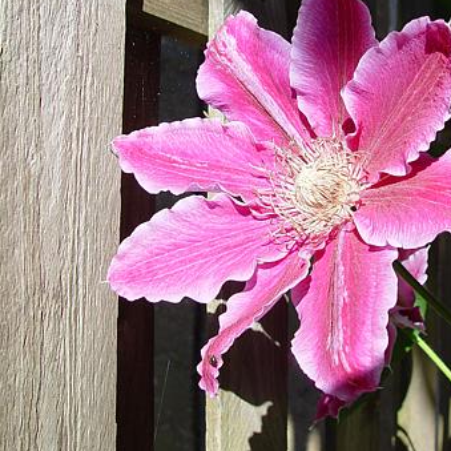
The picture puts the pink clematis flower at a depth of 44.3 cm.
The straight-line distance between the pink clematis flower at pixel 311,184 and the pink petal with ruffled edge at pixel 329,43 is 4.9 cm.
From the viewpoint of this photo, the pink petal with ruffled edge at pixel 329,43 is 44.1 cm away.
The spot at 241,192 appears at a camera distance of 44.3 cm.
